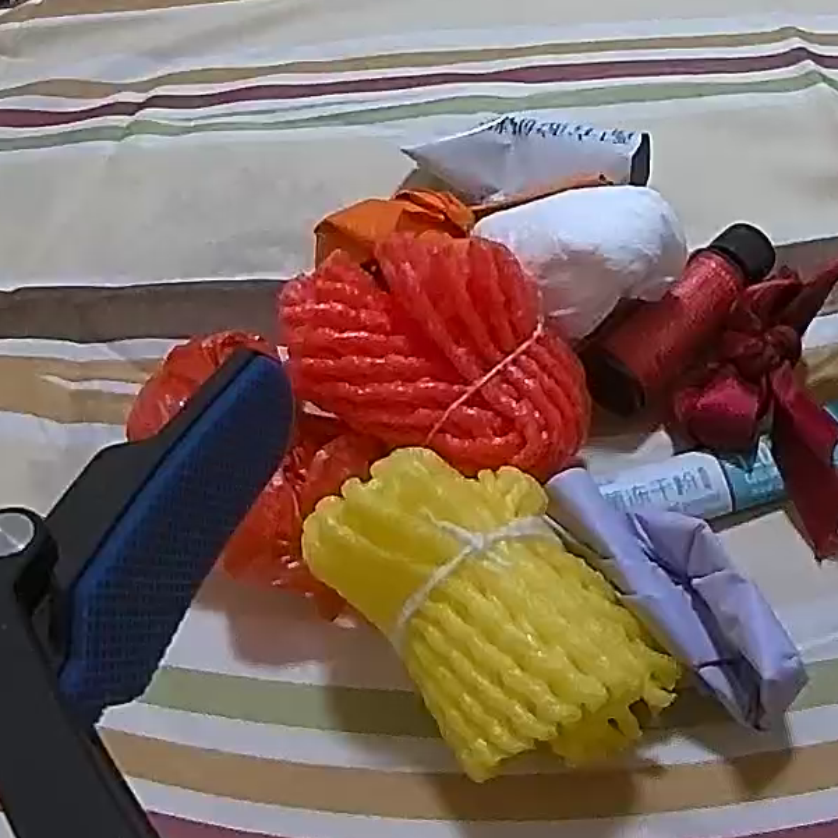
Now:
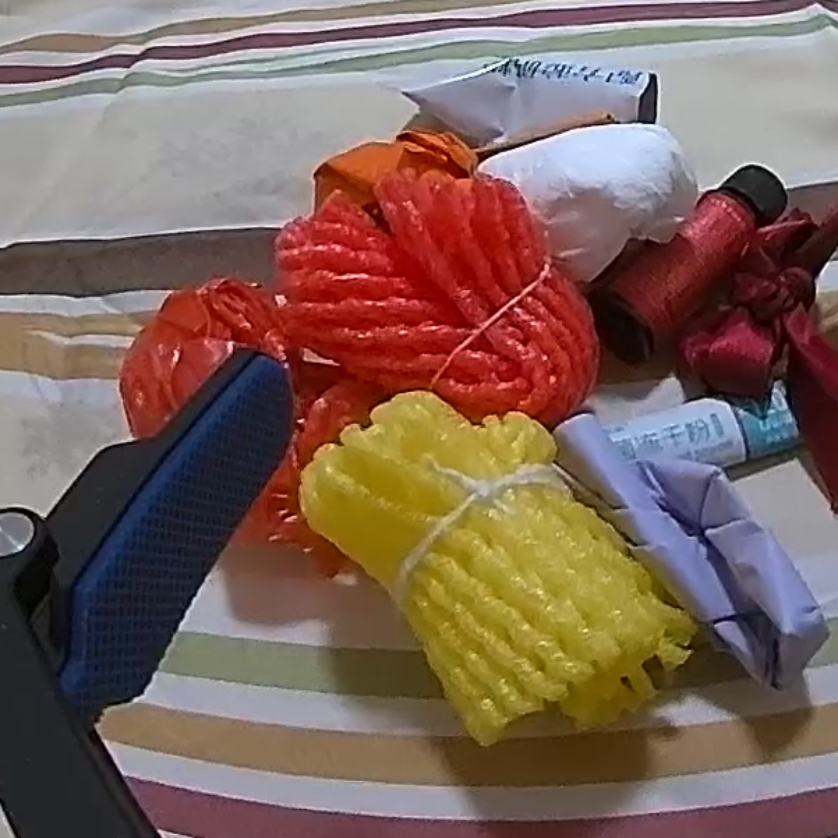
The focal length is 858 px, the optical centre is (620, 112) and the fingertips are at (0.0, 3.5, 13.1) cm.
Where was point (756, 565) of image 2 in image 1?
[739, 614]
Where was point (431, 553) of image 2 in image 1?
[428, 600]
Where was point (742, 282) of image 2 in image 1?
[730, 339]
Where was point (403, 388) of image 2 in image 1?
[401, 443]
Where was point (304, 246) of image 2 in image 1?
[306, 303]
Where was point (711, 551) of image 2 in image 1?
[697, 599]
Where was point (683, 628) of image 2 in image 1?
[669, 672]
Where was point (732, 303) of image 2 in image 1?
[720, 360]
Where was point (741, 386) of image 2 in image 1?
[727, 441]
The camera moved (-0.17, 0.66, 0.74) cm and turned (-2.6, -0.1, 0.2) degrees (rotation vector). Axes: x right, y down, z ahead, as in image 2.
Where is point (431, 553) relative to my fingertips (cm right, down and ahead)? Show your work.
In image 1: (428, 600)
Lens distortion: too large to triangulate
Estimated depth ≈ 13.5 cm
Right of the camera ≈ -3.4 cm
Down from the camera ≈ 7.8 cm
From the fingertips = (right, down, depth) - fingertips = (-3.4, 7.8, 13.5) - (0.0, 3.5, 13.1) = (-3.4, 4.3, 0.4) cm
Would closing now pinch that exact spot? no
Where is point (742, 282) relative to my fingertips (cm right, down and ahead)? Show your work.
In image 1: (730, 339)
Lens distortion: too large to triangulate
Estimated depth ≈ 22.3 cm
Right of the camera = (x - centre x) * depth / focal length = (742 - 620) * 22.3 / 858 = 3.2 cm
Down from the camera = (y - centre y) * depth / focal length = (282 - 112) * 22.3 / 858 = 4.4 cm
From the fingertips = (right, down, depth) - fingertips = (3.2, 4.4, 22.3) - (0.0, 3.5, 13.1) = (3.2, 0.9, 9.2) cm
Would closing now pinch that exact spot? no
